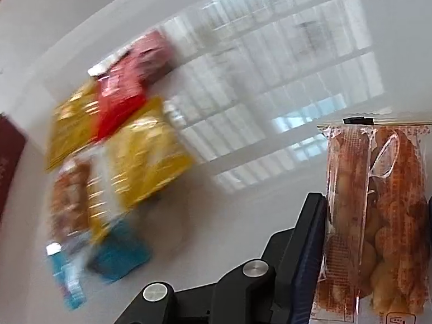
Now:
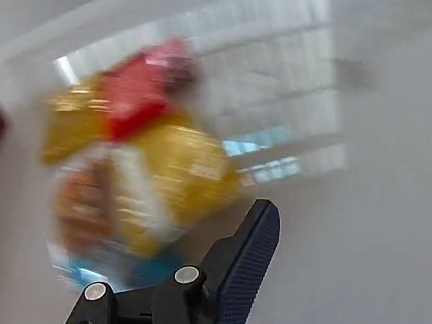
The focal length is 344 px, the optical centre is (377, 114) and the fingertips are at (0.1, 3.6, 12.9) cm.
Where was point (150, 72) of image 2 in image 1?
[131, 68]
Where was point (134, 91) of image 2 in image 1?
[119, 89]
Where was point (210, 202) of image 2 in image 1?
[158, 187]
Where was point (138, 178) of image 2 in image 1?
[106, 173]
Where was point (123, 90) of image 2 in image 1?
[111, 90]
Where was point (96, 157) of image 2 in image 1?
[81, 158]
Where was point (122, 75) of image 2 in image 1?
[110, 76]
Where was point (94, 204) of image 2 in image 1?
[76, 202]
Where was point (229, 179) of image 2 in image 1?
[179, 163]
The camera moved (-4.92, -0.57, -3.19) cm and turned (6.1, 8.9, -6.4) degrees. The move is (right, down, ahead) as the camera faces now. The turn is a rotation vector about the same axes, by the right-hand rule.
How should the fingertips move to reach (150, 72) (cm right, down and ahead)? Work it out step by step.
In image 1: (131, 68)
Lens distortion: too large to triangulate
Depth ≈ 23.1 cm
Right of the camera ≈ -18.3 cm
Down from the camera ≈ -3.4 cm
Offset = (right, down, depth) - fingertips = (-18.3, -3.4, 23.1) - (0.1, 3.6, 12.9) = (-18.4, -7.0, 10.2) cm
Between the fingers? no
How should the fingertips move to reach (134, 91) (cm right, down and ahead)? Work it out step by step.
In image 1: (119, 89)
Lens distortion: too large to triangulate
Depth ≈ 22.0 cm
Right of the camera ≈ -19.0 cm
Down from the camera ≈ -1.8 cm
Offset = (right, down, depth) - fingertips = (-19.0, -1.8, 22.0) - (0.1, 3.6, 12.9) = (-19.1, -5.4, 9.1) cm
Between the fingers? no
